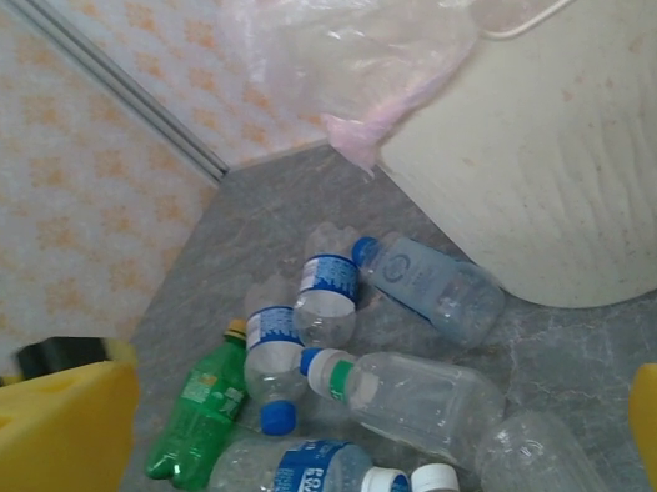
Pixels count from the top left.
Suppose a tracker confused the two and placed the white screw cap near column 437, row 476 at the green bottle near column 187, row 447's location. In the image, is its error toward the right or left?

left

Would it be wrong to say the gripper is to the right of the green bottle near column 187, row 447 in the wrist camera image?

no

